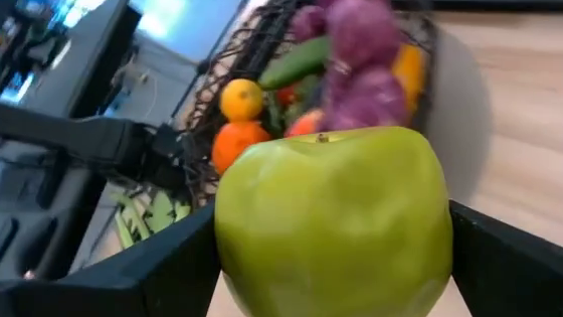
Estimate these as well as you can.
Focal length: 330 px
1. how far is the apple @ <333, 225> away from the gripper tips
3.2 centimeters, roughly.
